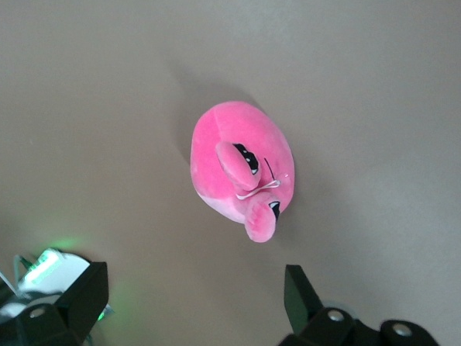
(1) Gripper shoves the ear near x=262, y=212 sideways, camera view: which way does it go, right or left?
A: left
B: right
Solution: B
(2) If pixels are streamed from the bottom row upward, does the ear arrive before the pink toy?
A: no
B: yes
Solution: B
